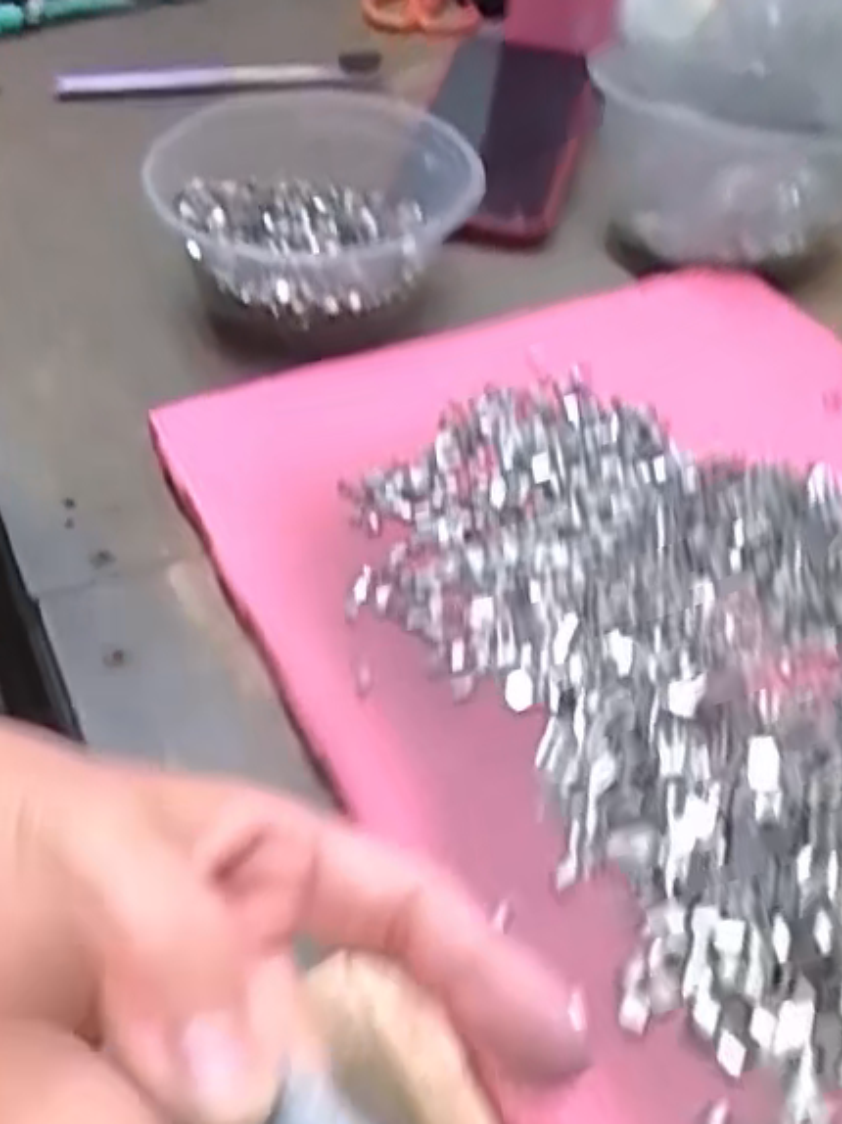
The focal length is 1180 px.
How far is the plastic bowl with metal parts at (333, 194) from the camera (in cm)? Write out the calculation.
Endpoints: (142, 189), (485, 189)
Actual span ≈ 14.7 cm
Span in the image = 485 - 142 = 343 px
Distance = focal length · actual span / span in the image = 1180 · 14.7 / 343 = 50.6 cm
